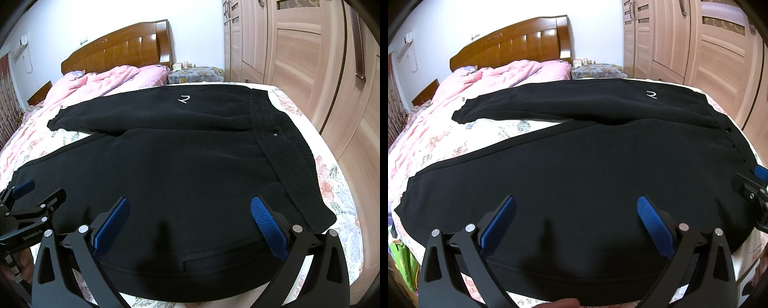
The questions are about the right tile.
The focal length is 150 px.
* **deeper of the spot at pixel 674,64 and the patterned cloth at 597,71:** patterned cloth at 597,71
* **nearer of the crumpled pink quilt at 488,78 and the spot at pixel 560,142:** spot at pixel 560,142
* **camera proximity the spot at pixel 610,41 vs the spot at pixel 644,166:** spot at pixel 644,166
* **distant one of the glossy curved brown wooden headboard at 521,40, the spot at pixel 545,265:** glossy curved brown wooden headboard at 521,40
* **the spot at pixel 577,275 depth value (mm):** 105
